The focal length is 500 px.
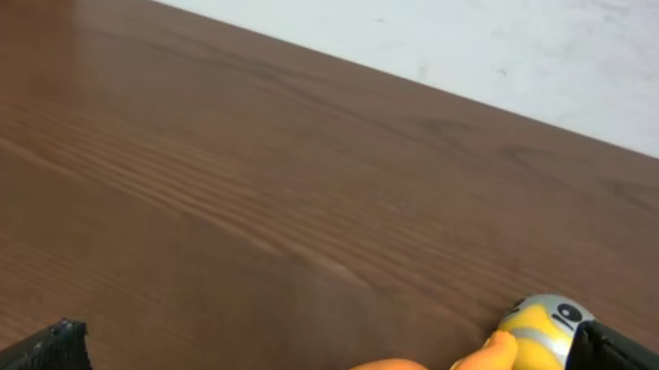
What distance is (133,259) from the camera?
0.31 metres

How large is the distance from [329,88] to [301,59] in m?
0.08

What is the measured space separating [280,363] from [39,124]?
0.29 m

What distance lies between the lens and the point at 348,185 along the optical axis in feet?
1.39

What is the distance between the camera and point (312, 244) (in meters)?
0.36

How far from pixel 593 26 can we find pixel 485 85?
0.13m

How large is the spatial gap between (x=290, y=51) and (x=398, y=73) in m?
0.14

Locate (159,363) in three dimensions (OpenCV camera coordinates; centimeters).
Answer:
(-8.9, 9.3, 26.3)

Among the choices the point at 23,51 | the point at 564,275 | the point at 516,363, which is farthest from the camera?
the point at 23,51

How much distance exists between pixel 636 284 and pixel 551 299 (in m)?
0.16

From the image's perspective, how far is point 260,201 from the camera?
1.259 feet

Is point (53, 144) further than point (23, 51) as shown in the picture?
No

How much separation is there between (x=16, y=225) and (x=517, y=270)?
1.146 feet

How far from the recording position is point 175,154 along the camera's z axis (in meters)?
0.41

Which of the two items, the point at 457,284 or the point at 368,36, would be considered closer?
the point at 457,284

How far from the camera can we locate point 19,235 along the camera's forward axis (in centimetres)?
31.0

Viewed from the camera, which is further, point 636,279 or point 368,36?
point 368,36

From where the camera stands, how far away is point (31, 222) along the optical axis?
0.32 metres

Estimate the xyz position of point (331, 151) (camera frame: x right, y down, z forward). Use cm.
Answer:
(0.1, -3.1, 46.0)

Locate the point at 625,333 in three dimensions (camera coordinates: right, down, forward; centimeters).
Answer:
(20.5, 10.3, 34.9)

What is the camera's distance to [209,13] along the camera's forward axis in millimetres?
667

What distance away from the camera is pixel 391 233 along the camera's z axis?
385mm

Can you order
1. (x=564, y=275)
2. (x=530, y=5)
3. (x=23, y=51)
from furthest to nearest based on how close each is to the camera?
(x=530, y=5) > (x=23, y=51) > (x=564, y=275)
